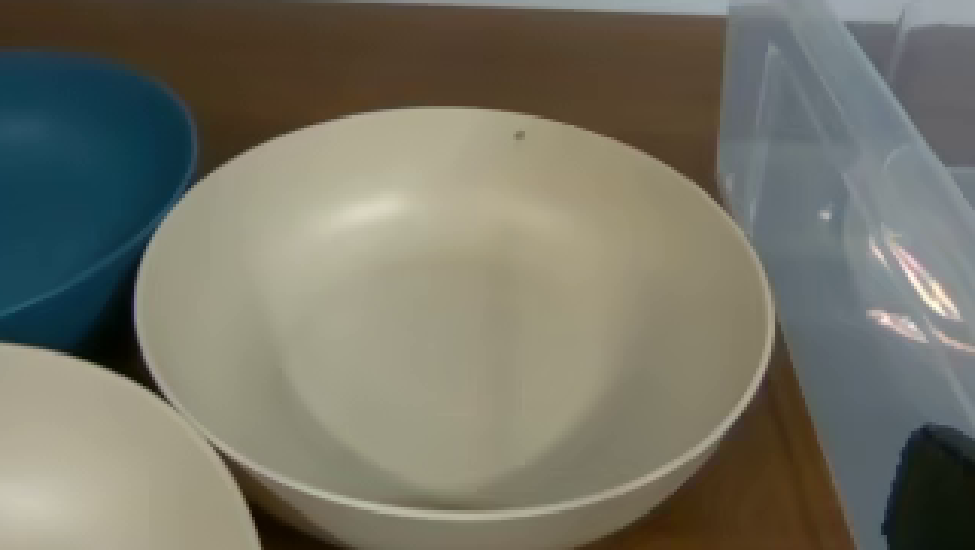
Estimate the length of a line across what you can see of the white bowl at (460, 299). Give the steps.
Real size ~ 18.4 cm
Edge pixels: (141, 337), (773, 337)
Size in the image = 773 - 141 = 632 px
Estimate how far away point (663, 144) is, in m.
0.481
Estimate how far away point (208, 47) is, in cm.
57.3
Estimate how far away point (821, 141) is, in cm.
23.8
